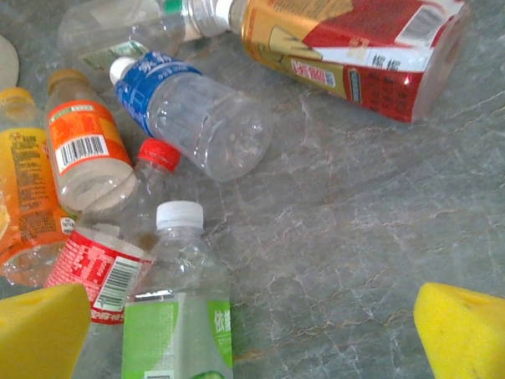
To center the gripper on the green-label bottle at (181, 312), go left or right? Hmm, left.
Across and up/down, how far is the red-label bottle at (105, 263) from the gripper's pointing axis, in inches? Move the gripper 3.6in left and 2.7in down.
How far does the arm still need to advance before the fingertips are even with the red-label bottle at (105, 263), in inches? Around 3.6in to go.
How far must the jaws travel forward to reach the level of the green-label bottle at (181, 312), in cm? The green-label bottle at (181, 312): 5.8cm.
